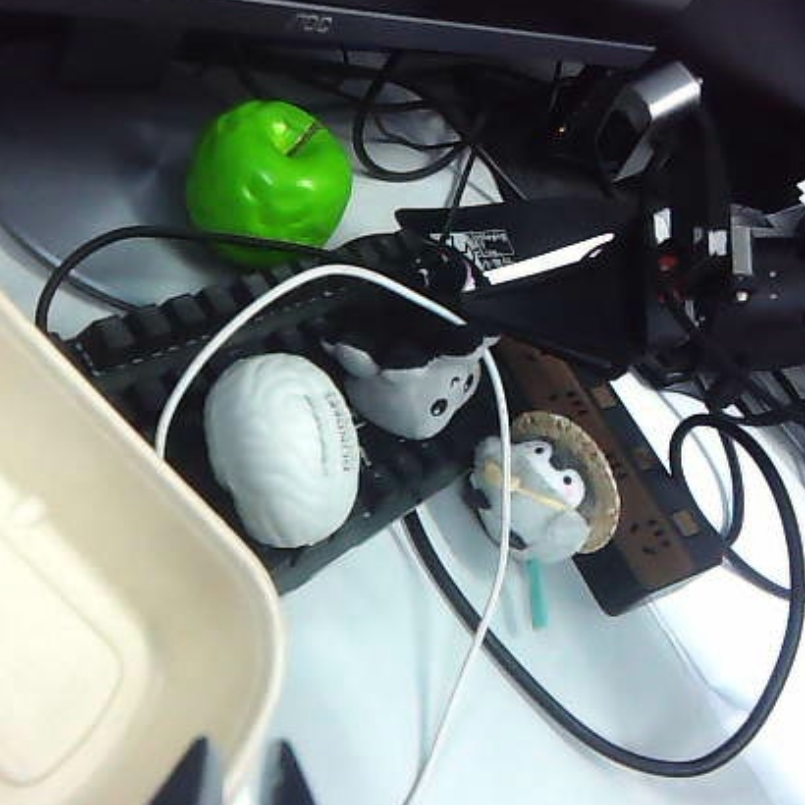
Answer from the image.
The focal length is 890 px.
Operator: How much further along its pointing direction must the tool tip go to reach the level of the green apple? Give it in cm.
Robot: Measured along the approach axis, the fingertips are short of the green apple by 35.1cm.
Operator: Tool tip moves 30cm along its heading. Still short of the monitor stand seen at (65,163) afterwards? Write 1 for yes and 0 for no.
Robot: 1
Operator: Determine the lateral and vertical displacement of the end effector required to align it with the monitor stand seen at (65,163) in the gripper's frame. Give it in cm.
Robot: The sideways and vertical offset from the gripper's axis to the monitor stand seen at (65,163) is 12.5cm to the left and 3.4cm down.
